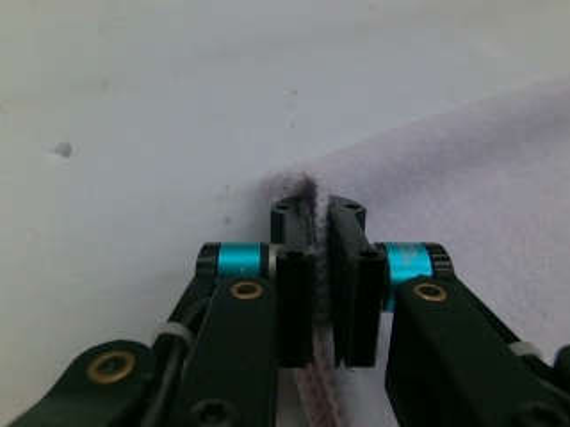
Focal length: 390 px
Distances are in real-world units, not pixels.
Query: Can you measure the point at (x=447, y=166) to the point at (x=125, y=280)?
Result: I'd say 4.0 inches.
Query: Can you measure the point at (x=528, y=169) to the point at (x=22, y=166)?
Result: I'd say 6.8 inches.
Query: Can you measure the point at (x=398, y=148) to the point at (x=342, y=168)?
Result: I'd say 0.9 inches.
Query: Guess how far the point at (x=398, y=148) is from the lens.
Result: About 4.7 inches from the camera.
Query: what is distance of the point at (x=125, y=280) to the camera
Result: 4.0 inches from the camera.
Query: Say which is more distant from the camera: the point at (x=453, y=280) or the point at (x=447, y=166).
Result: The point at (x=447, y=166) is deeper.
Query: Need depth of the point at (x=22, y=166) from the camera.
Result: Roughly 4.6 inches from the viewpoint.
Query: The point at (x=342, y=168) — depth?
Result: Estimated at 4.4 inches.
